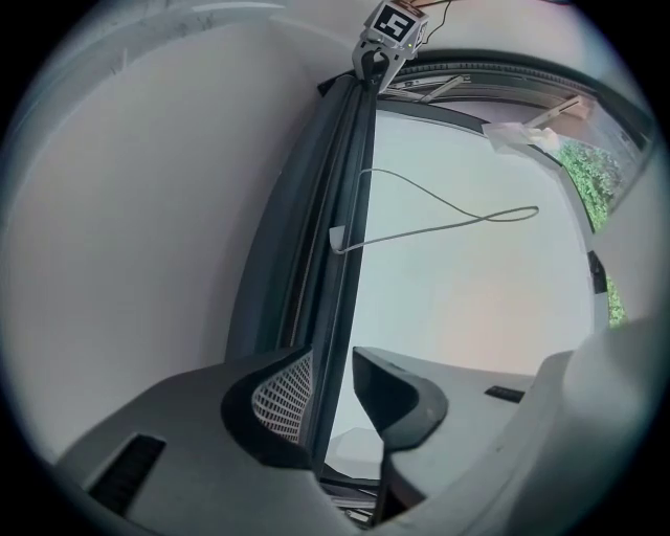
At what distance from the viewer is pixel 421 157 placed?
0.934ft

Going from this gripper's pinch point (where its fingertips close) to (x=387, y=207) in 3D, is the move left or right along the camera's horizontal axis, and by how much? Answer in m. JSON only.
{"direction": "right", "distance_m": 0.081}

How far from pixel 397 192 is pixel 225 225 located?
28.3 centimetres

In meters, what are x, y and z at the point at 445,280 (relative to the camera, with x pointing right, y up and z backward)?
(0.167, -0.020, -0.214)

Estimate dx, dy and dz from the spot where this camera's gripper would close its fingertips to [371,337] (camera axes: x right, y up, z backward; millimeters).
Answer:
(40, -44, -95)

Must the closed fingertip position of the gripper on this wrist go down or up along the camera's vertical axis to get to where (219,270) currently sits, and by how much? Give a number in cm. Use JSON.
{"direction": "up", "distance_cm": 4.9}

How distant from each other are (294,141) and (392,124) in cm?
28.0

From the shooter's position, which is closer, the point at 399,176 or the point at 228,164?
the point at 228,164

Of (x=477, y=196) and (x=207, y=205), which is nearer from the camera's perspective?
(x=207, y=205)

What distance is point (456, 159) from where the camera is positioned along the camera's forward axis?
0.276m

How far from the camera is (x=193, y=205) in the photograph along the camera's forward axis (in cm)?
13.9

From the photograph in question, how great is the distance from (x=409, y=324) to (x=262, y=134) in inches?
14.91

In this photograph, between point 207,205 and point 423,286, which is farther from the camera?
point 423,286

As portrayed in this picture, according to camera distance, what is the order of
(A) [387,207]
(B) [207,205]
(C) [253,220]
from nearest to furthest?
(B) [207,205] → (C) [253,220] → (A) [387,207]

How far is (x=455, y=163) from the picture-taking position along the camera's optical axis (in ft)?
0.895

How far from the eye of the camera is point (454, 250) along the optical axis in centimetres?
22.3

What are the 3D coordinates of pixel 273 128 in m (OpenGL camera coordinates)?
(-0.114, 0.253, -0.221)

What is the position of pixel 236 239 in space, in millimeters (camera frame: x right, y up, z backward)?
(-136, 38, -193)

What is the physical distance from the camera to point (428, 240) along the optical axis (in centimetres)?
23.3

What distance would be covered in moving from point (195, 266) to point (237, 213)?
0.293 ft

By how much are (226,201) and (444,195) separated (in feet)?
1.188

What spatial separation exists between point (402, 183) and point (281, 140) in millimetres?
244

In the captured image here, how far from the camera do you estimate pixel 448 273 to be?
0.707 feet

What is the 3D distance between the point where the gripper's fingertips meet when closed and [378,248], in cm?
16.3

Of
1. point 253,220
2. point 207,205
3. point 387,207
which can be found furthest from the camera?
point 387,207

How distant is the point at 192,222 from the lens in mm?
140

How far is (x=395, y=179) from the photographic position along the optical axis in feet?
0.899
